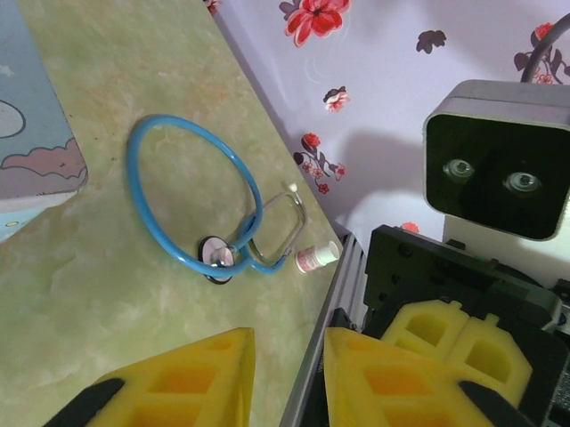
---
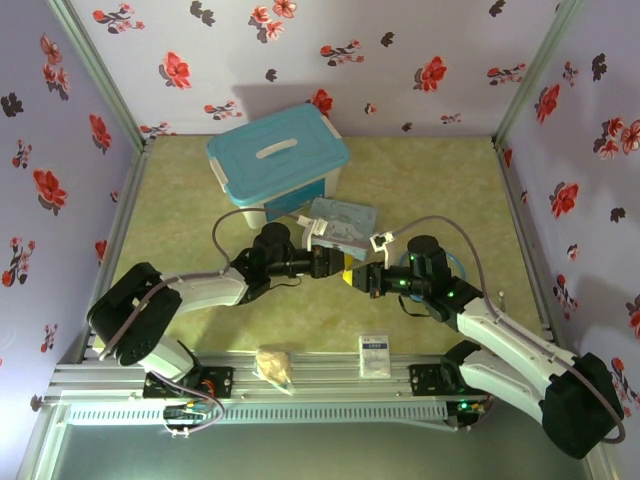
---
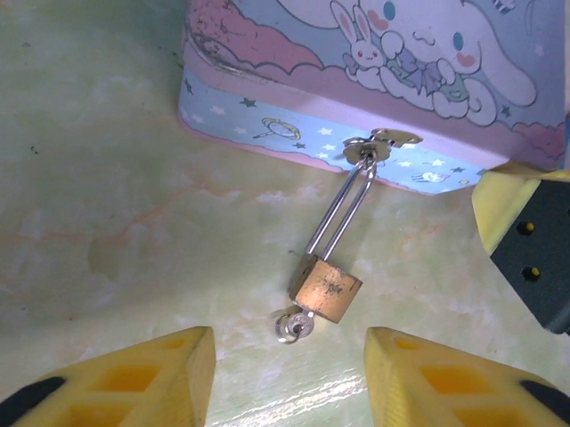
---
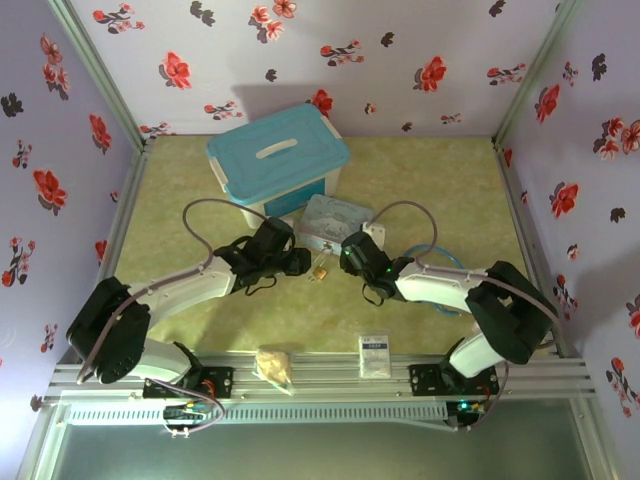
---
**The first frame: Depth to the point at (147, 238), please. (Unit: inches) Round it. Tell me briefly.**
11 inches, roughly.

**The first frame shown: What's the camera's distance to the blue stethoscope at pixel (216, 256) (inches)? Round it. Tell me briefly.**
12 inches, roughly.

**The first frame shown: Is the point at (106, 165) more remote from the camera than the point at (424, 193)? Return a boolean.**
true

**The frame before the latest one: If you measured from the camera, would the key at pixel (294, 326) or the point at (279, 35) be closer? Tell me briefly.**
The point at (279, 35) sits closer.

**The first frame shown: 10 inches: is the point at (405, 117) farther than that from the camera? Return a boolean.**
true

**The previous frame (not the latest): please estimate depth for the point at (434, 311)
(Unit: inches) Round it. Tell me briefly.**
Approximately 8 inches.

